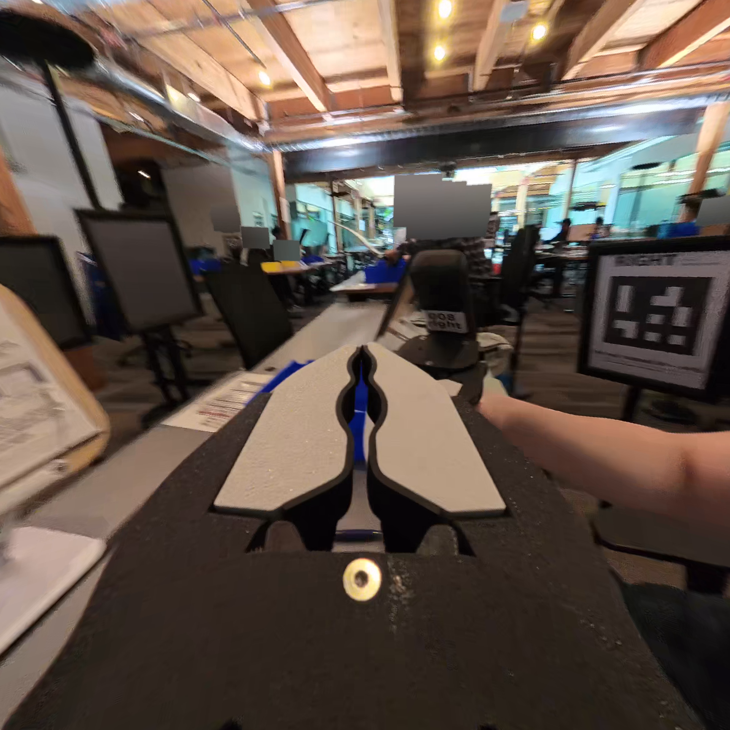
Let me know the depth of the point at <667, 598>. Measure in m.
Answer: 0.41 m
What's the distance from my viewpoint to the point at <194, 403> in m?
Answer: 0.74 m
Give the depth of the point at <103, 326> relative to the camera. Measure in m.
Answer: 2.76 m
